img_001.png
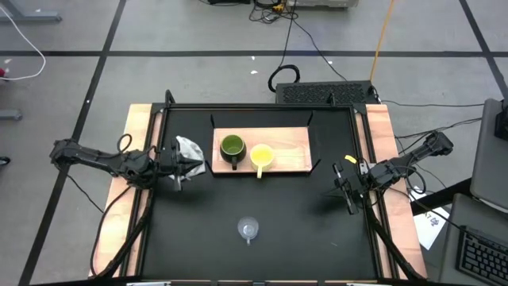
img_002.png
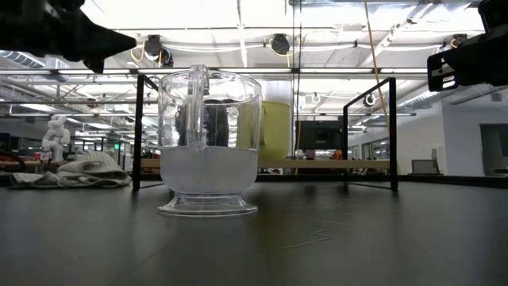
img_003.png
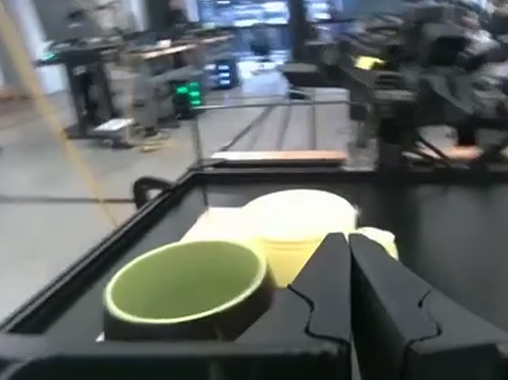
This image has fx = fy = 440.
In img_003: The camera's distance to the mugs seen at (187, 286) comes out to 0.3 metres.
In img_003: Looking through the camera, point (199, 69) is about 5.0 metres away.
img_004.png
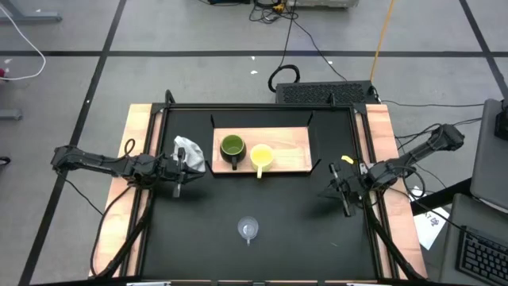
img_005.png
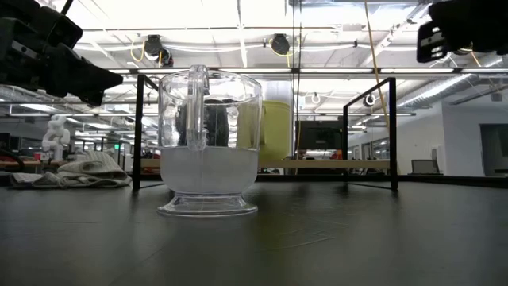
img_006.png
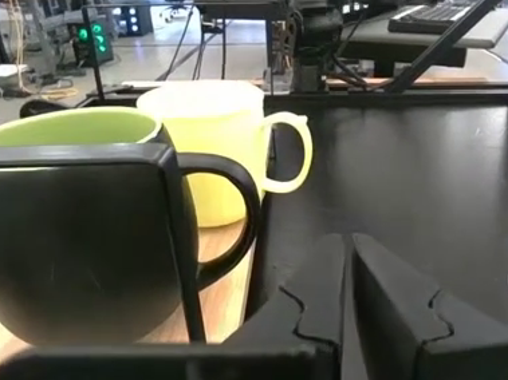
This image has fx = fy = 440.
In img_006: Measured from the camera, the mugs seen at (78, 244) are 0.2 metres away.
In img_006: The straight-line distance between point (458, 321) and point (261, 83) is 0.7 metres.
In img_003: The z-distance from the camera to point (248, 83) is 5.0 metres.
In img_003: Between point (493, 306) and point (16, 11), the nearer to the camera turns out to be point (493, 306).
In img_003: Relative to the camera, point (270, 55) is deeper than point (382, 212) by 4.3 metres.
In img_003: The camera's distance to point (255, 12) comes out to 4.7 metres.
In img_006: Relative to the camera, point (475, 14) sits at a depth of 0.6 metres.
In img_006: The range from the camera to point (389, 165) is 0.5 metres.
